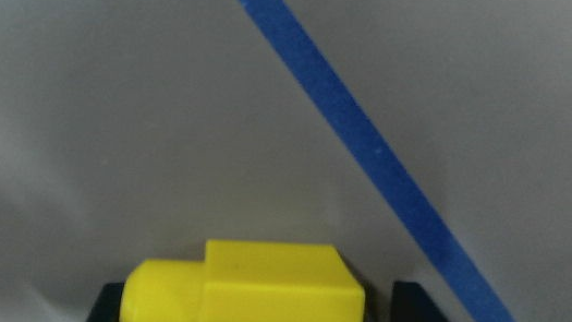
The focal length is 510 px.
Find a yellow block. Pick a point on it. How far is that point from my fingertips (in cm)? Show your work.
Where the fingertips would meet: pixel (265, 298), depth ≈ 16.0 cm
Yellow block: pixel (260, 310), depth ≈ 11.9 cm
Ahead = object depth - fingertip depth = 11.9 - 16.0 = -4.1 cm
Right of the fingertips ≈ -0.4 cm
Down from the fingertips ≈ -1.2 cm
Distance = √(ahead² + right² + down²) = √((-4.1)² + (-0.4)² + (-1.2)²) = 4.3 cm
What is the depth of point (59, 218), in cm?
14.5
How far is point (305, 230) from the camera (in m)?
0.149
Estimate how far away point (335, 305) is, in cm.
11.7
